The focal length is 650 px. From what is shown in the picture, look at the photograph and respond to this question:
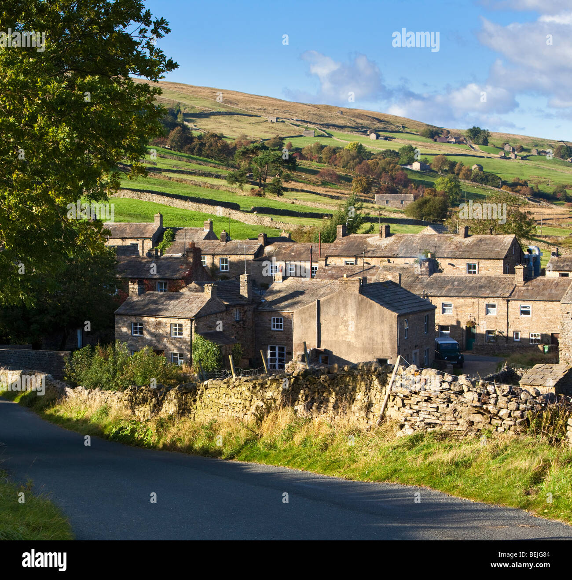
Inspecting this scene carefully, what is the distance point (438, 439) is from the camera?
42.7 feet

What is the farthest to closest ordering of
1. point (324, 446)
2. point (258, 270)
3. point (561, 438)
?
point (258, 270) > point (324, 446) > point (561, 438)

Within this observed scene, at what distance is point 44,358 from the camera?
38344 millimetres

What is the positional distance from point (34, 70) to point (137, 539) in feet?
33.2

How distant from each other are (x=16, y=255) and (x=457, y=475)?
10.9 meters

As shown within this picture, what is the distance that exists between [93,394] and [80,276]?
20.9 metres

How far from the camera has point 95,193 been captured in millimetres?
17875

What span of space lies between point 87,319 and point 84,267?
3.43m

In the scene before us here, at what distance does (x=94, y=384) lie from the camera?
3222 centimetres

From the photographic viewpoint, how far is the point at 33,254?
15133 mm

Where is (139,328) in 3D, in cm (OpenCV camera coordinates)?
(-879, 233, 3931)

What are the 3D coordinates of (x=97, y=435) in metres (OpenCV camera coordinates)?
(-5.86, 4.52, 20.33)

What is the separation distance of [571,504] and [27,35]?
14.4m

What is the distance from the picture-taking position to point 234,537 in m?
8.98

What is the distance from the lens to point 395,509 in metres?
10.3

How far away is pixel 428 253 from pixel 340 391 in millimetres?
47973

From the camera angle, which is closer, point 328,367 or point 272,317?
point 328,367

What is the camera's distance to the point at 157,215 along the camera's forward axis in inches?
2953

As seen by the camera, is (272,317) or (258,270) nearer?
(272,317)

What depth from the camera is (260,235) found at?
71.4 meters

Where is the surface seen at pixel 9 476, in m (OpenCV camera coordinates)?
(-5.51, 3.71, 13.05)
